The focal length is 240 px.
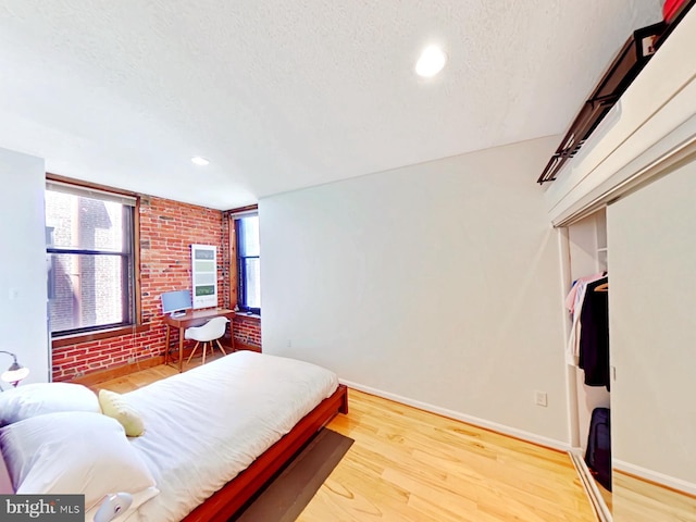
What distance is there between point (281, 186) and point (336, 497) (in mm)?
3116

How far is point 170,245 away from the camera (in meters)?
3.93

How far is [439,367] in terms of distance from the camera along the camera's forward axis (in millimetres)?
2389

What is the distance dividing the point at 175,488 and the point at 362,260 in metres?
2.25

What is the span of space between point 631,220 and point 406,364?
2.08m

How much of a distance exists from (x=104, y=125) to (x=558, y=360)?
397 cm

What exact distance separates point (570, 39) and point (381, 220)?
1.82 meters

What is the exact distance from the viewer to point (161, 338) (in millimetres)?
3805

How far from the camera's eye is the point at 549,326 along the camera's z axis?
76.9 inches

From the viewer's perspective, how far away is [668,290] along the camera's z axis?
3.04 ft

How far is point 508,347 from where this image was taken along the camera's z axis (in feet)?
6.87

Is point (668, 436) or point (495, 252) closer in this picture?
point (668, 436)

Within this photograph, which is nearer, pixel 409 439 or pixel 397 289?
pixel 409 439

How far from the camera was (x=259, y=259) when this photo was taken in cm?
401

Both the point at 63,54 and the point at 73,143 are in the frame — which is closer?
the point at 63,54

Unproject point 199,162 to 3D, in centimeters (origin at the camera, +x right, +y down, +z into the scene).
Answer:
(-153, -101, 249)

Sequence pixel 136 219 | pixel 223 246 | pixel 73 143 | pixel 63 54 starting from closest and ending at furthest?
1. pixel 63 54
2. pixel 73 143
3. pixel 136 219
4. pixel 223 246

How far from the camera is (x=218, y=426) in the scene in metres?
1.53

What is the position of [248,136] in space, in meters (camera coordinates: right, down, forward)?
(-0.82, -1.03, 1.99)

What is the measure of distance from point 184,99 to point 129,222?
2.98 m

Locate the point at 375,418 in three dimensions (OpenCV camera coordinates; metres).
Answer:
(0.27, 1.51, 2.33)

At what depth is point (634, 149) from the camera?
86 centimetres

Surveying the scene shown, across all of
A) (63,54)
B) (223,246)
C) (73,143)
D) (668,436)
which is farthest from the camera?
(223,246)
